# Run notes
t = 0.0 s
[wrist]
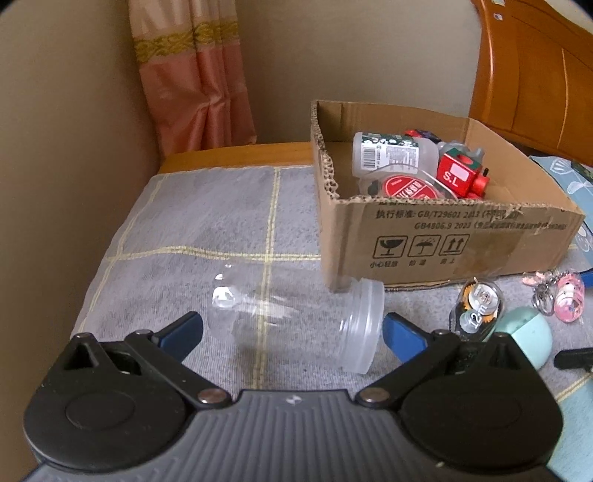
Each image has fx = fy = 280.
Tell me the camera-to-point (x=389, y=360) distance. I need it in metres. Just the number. 0.154
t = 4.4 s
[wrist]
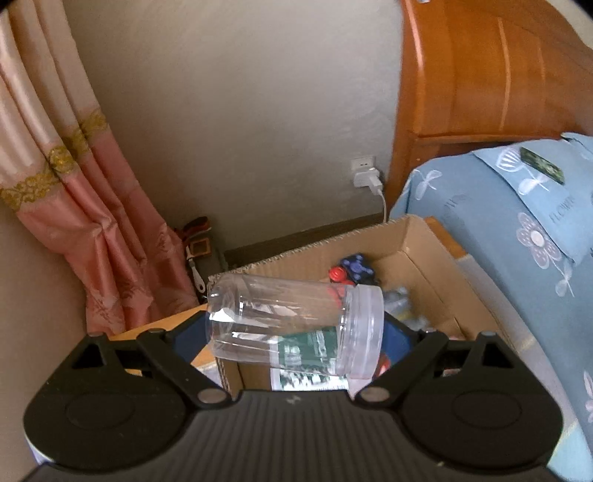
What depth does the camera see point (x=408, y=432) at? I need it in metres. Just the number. 0.046
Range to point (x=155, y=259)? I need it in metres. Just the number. 0.613
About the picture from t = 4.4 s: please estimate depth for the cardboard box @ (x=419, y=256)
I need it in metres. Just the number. 0.318
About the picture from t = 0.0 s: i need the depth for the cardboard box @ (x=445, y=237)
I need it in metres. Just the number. 0.156
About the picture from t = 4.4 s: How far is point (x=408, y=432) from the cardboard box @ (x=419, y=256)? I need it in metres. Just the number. 0.304
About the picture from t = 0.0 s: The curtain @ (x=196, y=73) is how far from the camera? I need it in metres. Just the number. 0.459
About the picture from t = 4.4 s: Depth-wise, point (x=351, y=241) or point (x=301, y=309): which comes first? point (x=301, y=309)
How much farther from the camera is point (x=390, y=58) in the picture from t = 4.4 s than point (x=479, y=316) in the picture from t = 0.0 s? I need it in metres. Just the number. 0.444
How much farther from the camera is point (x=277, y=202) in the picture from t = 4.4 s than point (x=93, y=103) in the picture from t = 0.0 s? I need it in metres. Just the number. 0.546
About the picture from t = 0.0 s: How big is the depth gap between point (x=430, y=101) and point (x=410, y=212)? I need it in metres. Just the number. 0.593
